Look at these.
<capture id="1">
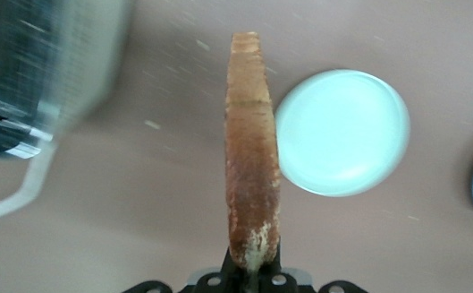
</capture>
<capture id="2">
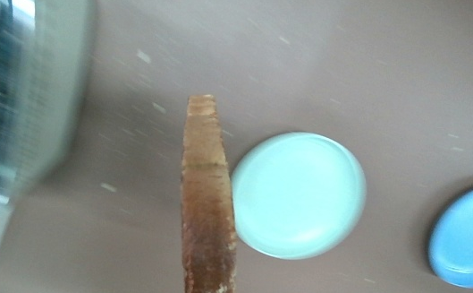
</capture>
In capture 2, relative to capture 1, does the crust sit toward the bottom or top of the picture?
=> bottom
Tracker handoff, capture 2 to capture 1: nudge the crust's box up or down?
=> up
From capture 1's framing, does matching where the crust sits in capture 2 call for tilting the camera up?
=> yes
